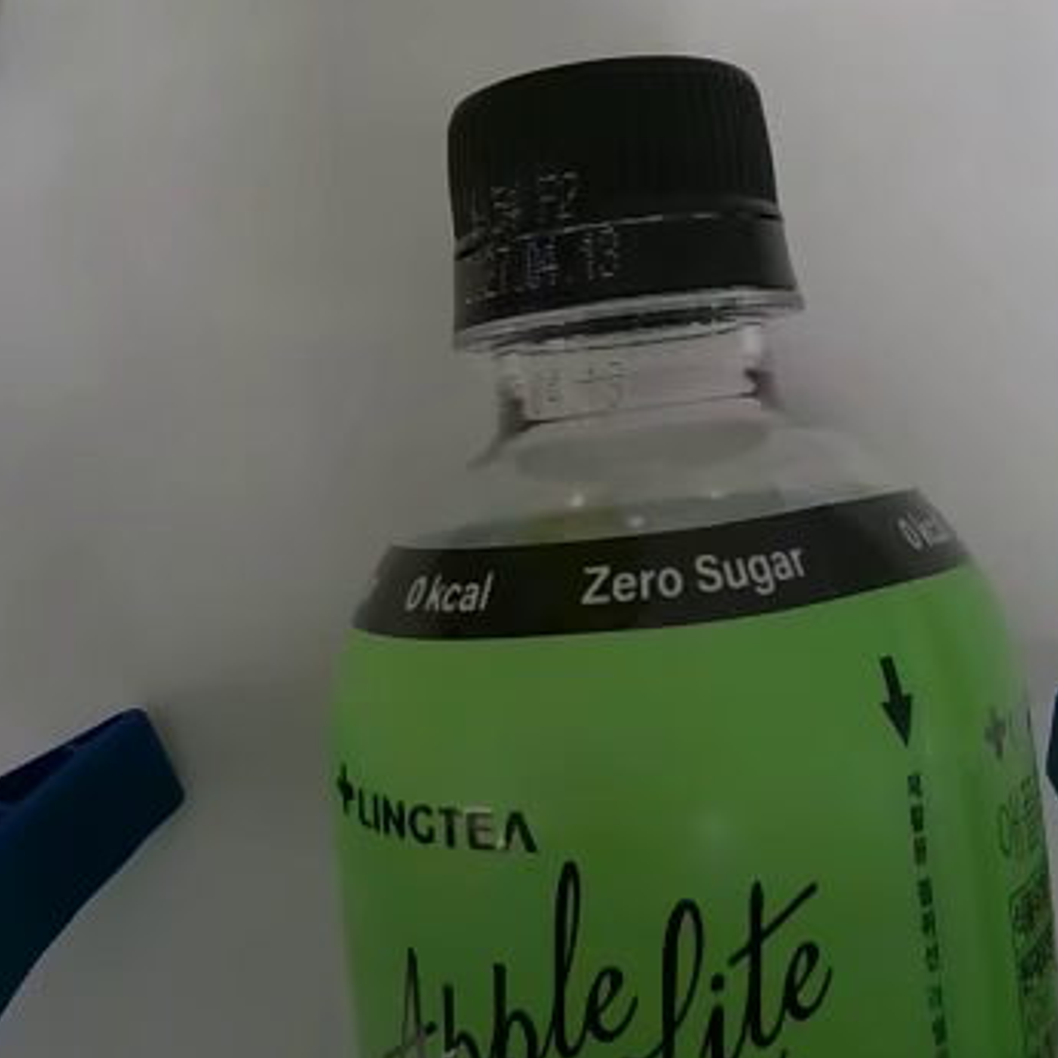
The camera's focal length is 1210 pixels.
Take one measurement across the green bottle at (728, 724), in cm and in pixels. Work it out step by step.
Actual size ~ 5.6 cm
Endpoints: (335, 768), (1021, 692)
Size in the image = sqrt((1021 - 335)**2 + (768 - 692)**2) = 690 px
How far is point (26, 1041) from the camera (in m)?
0.135
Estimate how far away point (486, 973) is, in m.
0.086
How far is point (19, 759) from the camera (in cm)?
13.6
